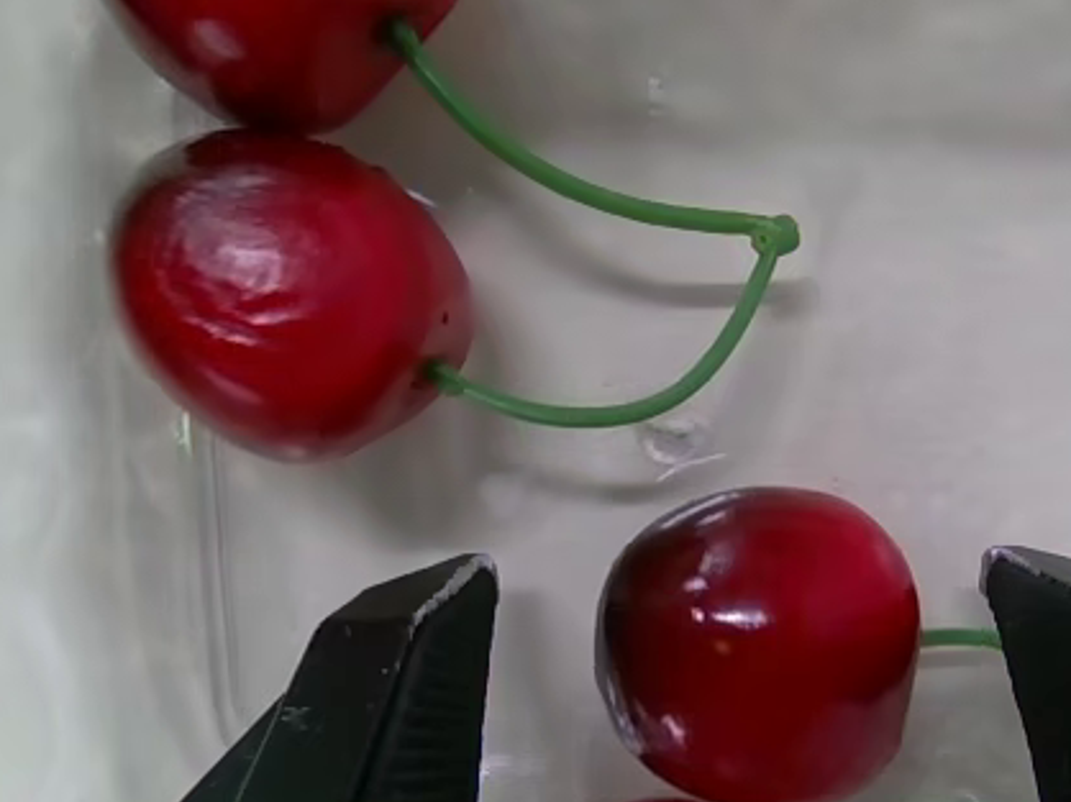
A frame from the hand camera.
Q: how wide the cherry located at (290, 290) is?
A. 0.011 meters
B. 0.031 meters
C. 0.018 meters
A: B.
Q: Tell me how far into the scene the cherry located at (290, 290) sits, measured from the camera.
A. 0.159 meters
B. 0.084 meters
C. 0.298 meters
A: B.
